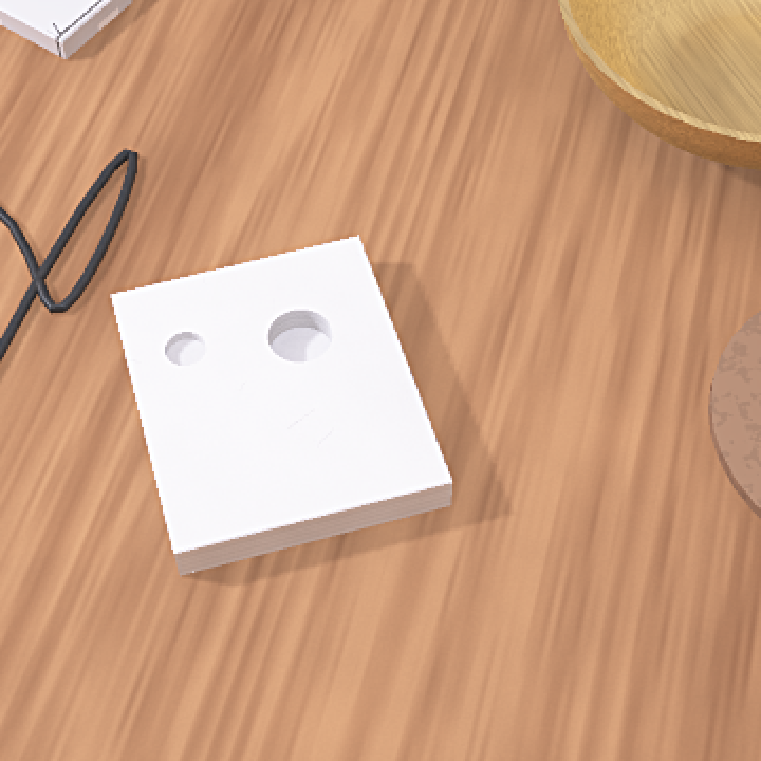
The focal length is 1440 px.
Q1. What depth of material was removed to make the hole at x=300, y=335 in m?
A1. 0.009

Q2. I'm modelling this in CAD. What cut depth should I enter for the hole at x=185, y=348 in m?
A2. 0.004

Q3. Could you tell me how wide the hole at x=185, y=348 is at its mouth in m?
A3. 0.013

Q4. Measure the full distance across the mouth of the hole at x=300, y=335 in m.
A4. 0.020

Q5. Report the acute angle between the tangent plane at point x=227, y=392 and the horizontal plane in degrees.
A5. 0

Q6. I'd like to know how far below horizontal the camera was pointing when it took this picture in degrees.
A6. 56

